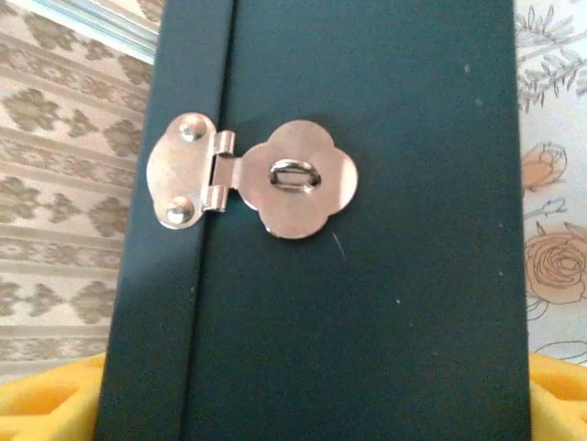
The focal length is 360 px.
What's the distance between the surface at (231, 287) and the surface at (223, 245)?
roughly 0.8 centimeters
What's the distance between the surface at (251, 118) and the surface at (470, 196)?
roughly 4.5 centimeters
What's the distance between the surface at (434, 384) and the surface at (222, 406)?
roughly 3.8 centimeters
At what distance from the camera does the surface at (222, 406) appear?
roughly 6.3 centimeters
